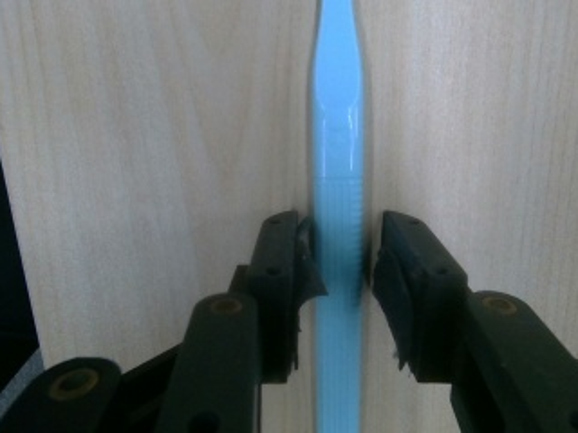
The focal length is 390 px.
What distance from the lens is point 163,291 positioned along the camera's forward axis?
0.12 metres

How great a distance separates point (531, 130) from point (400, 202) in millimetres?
39

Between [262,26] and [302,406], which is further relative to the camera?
[302,406]

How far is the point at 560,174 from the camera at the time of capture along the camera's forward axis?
0.338 feet

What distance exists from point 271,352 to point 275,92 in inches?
2.57

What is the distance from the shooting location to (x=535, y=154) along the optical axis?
10.2 centimetres

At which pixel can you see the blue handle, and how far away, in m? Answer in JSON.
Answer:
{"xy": [338, 136], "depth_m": 0.086}

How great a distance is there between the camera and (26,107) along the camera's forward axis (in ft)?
0.35

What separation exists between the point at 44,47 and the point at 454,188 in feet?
0.37

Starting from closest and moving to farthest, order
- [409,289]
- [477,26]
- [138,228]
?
[409,289] → [477,26] → [138,228]

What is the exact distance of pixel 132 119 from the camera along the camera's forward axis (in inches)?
4.19

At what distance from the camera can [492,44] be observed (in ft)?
0.31

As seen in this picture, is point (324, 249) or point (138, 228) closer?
point (324, 249)

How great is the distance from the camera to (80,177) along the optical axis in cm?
11.2

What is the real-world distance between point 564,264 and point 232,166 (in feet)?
0.33

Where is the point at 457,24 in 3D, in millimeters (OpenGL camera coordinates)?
(42, 48, -95)

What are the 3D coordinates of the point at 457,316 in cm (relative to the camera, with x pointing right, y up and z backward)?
(3.0, -1.8, -6.9)

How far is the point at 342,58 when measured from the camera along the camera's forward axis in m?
0.08
